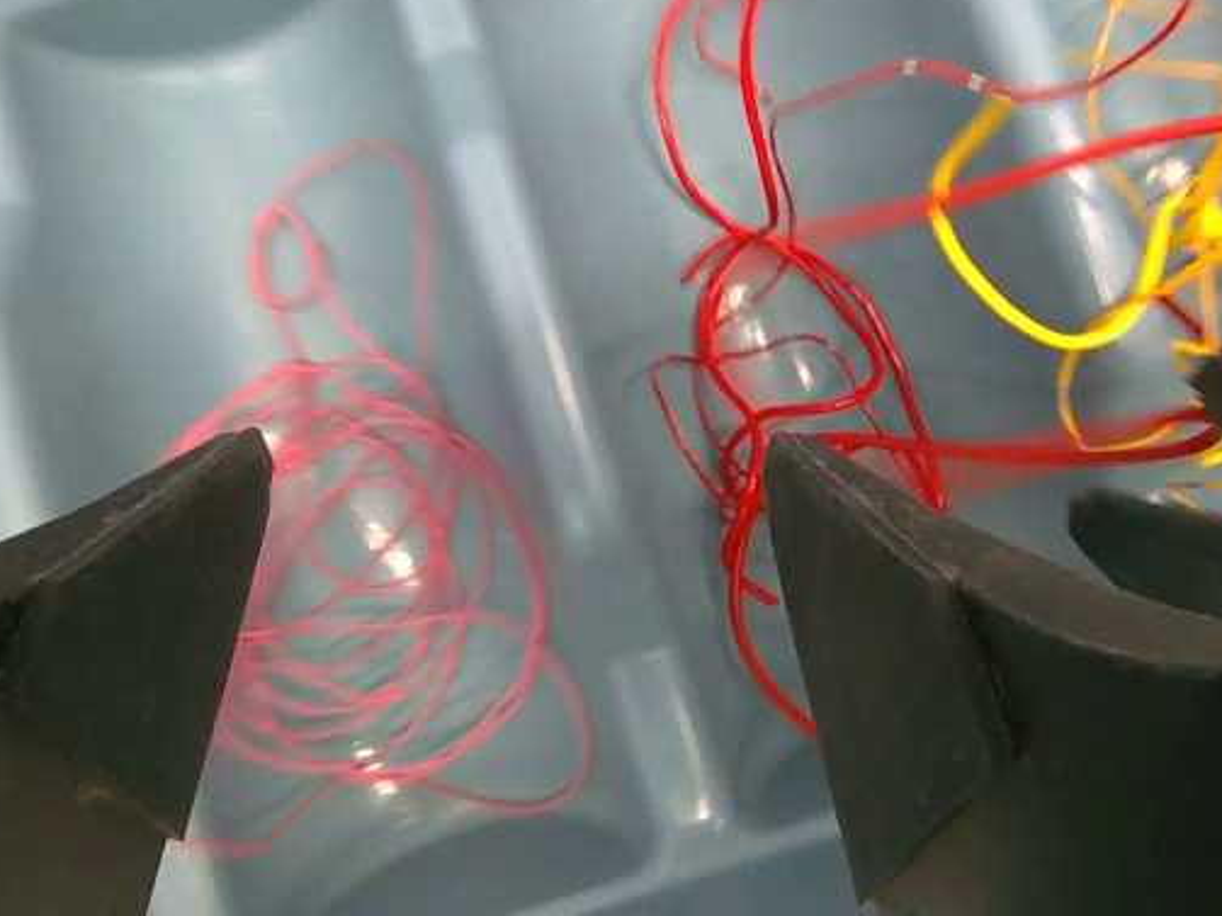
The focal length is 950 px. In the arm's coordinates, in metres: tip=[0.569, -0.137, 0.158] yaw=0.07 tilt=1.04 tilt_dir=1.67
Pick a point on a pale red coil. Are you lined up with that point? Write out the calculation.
Pale red coil: at (377, 564)
Going straight down, the gripper lands at: (537, 460)
Offset right in the picture ≈ -0.050 m
Offset up in the picture ≈ -0.027 m
Picture right, in the arm's axes = (cos(yaw), sin(yaw)) = (cos(0.07), sin(0.07)) = (0.998, 0.070)
Picture up, in the arm's axes = (-sin(yaw), cos(yaw)) = (-0.070, 0.998)
Move = offset right · picture right + offset up · picture up = -0.050 · (0.998, 0.070) + (-0.027) · (-0.070, 0.998) = (-0.048, -0.030) m
Target = tip + move = (0.569, -0.137) + (-0.048, -0.030) = (0.521, -0.167) m
Length of the move = √((-0.048)² + (-0.030)²) = 0.057 m
Lined up (within 0.02 m)? 0.057 ≥ 0.02, so no
